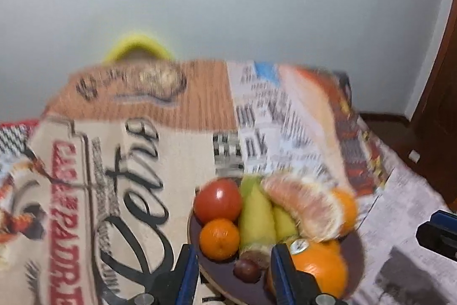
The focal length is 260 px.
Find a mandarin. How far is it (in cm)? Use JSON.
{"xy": [219, 238], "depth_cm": 22.2}
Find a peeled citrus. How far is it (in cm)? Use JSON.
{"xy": [302, 204], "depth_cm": 24.6}
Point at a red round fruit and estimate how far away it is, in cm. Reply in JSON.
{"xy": [217, 200], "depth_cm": 24.4}
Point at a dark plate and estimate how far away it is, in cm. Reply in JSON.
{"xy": [220, 285], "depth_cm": 20.4}
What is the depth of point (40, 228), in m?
0.215
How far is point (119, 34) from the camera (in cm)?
94.7
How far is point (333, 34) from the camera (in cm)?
122.5
